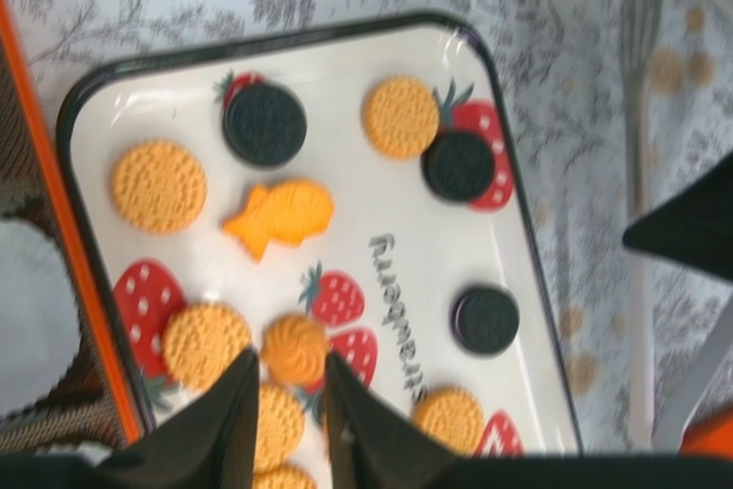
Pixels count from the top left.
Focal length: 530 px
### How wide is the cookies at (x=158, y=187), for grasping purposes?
1.9 in

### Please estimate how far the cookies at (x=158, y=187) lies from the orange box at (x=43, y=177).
2.5 in

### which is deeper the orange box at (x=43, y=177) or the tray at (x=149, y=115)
the tray

